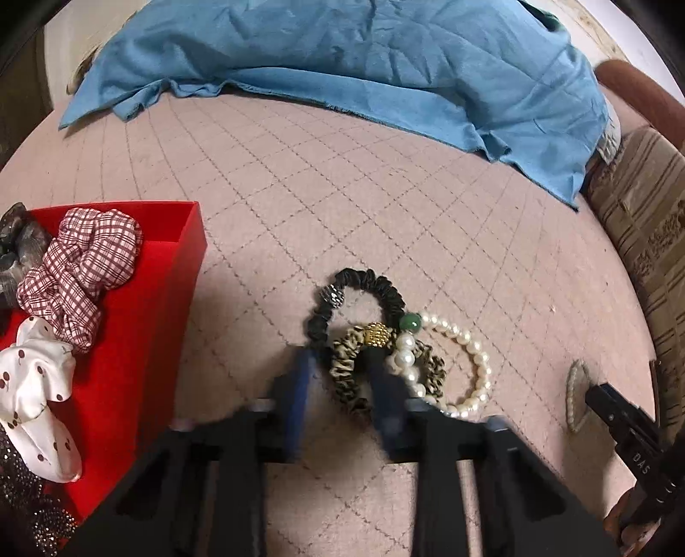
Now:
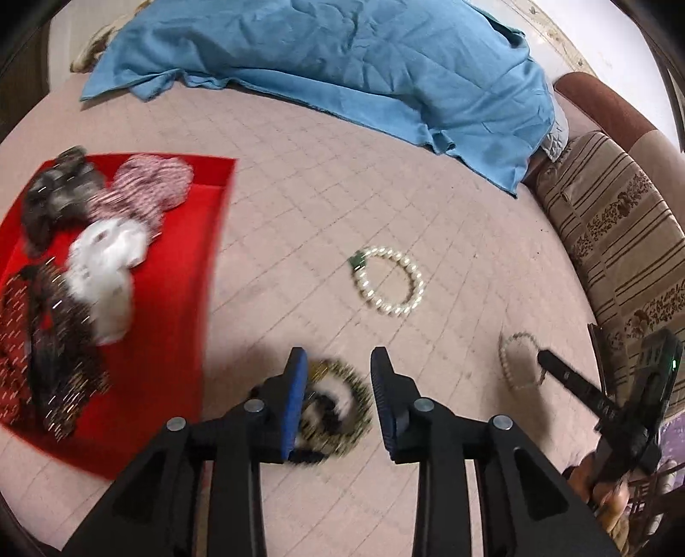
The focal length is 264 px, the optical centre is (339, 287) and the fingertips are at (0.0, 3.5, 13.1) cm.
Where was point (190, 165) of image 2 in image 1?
[133, 218]
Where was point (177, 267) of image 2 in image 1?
[118, 386]
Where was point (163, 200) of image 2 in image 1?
[95, 282]
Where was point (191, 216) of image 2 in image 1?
[142, 294]
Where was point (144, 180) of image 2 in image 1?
[76, 250]
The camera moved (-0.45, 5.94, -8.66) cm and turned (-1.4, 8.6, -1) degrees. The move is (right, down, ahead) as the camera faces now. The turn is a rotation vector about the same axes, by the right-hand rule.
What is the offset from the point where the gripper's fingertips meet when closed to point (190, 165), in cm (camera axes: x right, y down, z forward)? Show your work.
Same point in image 1: (133, 218)
Lens distortion: too large to triangulate
Estimated depth ≈ 18.1 cm
Right of the camera ≈ -12.7 cm
Down from the camera ≈ -10.5 cm
From the fingertips = (right, down, depth) − fingertips = (-12.7, -10.5, 18.1) − (0.0, 3.5, 13.1) = (-12.7, -14.0, 5.0) cm
If I closed now, would that point be between the fingertips? no
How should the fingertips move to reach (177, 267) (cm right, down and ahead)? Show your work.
Same point in image 1: (118, 386)
Lens distortion: too large to triangulate
Estimated depth ≈ 16.1 cm
Right of the camera ≈ -11.5 cm
Down from the camera ≈ -1.4 cm
From the fingertips = (right, down, depth) − fingertips = (-11.5, -1.4, 16.1) − (0.0, 3.5, 13.1) = (-11.5, -4.9, 3.0) cm
If I closed now, would that point be between the fingertips? no
